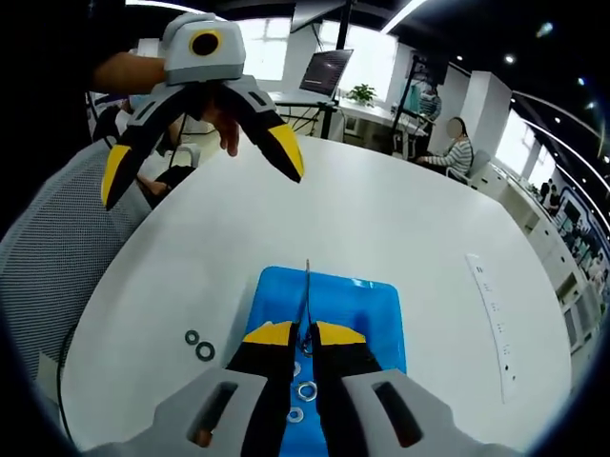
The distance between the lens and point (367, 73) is 283.7 cm.
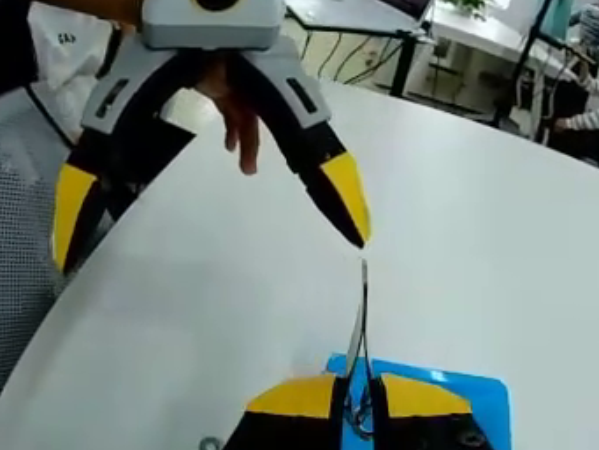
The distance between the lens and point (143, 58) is 17.6 cm.
